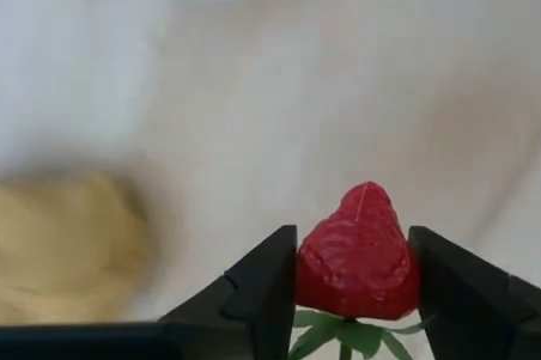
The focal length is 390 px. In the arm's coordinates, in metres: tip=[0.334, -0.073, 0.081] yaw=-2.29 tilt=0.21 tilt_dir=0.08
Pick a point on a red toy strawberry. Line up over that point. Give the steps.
Red toy strawberry: pixel (358, 267)
Where the gripper would land: (358, 246)
Gap right in the picture ≈ 0.001 m
Gap up in the picture ≈ 0.003 m
Picture right, in the arm's axes = (cos(yaw), sin(yaw)) = (cos(-2.29), sin(-2.29)) = (-0.659, -0.752)
Picture up, in the arm's axes = (-sin(yaw), cos(yaw)) = (0.752, -0.659)
Move = gap right × picture right + gap up × picture up = 0.001 × (-0.659, -0.752) + 0.003 × (0.752, -0.659) = (0.002, -0.003) m
Goal = tip + move = (0.334, -0.073) + (0.002, -0.003) = (0.336, -0.076) m
Length of the move = √(0.002² + (-0.003)²) = 0.004 m
Lined up already (within 0.02 m)? 0.004 < 0.02, so yes
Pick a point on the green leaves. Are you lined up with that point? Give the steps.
Green leaves: pixel (338, 334)
Where the gripper would land: (358, 246)
Gap right in the picture ≈ -0.004 m
Gap up in the picture ≈ -0.017 m
Picture right, in the arm's axes = (cos(yaw), sin(yaw)) = (cos(-2.29), sin(-2.29)) = (-0.659, -0.752)
Picture up, in the arm's axes = (-sin(yaw), cos(yaw)) = (0.752, -0.659)
Move = gap right × picture right + gap up × picture up = -0.004 × (-0.659, -0.752) + (-0.017) × (0.752, -0.659) = (-0.010, 0.014) m
Goal = tip + move = (0.334, -0.073) + (-0.010, 0.014) = (0.324, -0.059) m
Length of the move = √((-0.010)² + 0.014²) = 0.017 m
Lined up (within 0.02 m)? 0.017 < 0.02, so yes
